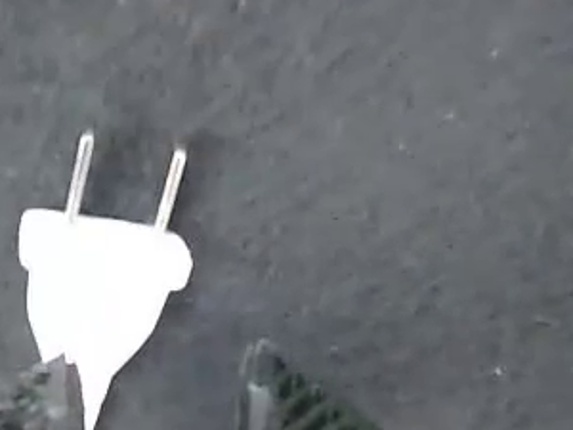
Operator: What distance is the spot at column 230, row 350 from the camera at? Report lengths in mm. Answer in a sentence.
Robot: The distance from the camera to the spot at column 230, row 350 comes out to 136mm.
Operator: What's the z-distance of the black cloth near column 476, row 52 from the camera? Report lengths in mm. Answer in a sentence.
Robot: The distance from the camera to the black cloth near column 476, row 52 comes out to 130mm.
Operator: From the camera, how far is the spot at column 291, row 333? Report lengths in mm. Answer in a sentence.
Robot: Looking through the camera, the spot at column 291, row 333 is about 136mm away.
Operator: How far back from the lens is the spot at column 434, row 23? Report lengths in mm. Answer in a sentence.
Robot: The distance between the lens and the spot at column 434, row 23 is 127mm.
